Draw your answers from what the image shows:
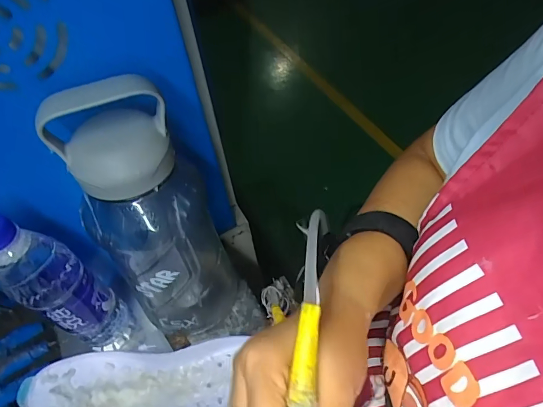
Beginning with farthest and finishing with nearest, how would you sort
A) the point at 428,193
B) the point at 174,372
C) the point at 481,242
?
the point at 174,372
the point at 428,193
the point at 481,242

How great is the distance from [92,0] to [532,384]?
42.4 cm

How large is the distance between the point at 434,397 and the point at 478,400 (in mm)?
27

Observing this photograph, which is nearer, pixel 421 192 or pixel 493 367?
pixel 493 367

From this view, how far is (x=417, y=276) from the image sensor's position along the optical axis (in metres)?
0.23

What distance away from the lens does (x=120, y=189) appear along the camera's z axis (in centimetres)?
29.3

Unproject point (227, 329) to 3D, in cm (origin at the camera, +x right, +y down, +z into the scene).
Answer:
(-5.5, 15.7, 47.6)

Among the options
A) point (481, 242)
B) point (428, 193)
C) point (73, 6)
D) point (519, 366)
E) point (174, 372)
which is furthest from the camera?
point (174, 372)

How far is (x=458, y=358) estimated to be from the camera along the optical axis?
0.19 meters

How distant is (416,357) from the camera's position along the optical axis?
0.721 feet

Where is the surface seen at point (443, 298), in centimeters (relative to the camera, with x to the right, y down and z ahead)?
(9.5, 5.3, 20.9)

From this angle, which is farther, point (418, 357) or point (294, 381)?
point (418, 357)

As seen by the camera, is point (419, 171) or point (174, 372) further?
point (174, 372)

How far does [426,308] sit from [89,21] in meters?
0.38

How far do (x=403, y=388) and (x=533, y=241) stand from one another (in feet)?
0.44

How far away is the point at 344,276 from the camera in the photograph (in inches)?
9.92

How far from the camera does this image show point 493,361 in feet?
0.59

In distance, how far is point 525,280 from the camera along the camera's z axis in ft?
0.58

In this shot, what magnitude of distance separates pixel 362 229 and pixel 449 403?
0.415ft

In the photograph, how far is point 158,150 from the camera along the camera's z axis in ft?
0.98

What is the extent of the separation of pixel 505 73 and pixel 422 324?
6.98 inches

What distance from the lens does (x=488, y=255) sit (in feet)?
0.64

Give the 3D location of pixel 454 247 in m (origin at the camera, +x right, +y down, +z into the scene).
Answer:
(0.103, 0.025, 0.213)
